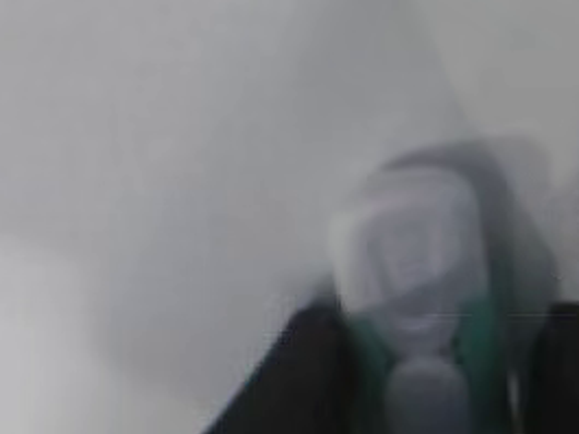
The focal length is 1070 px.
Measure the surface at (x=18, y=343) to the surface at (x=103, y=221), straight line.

Looks like 1.7cm.

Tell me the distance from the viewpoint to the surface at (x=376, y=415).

Maybe 11.1cm.

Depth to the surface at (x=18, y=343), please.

Depth: 12.6cm.

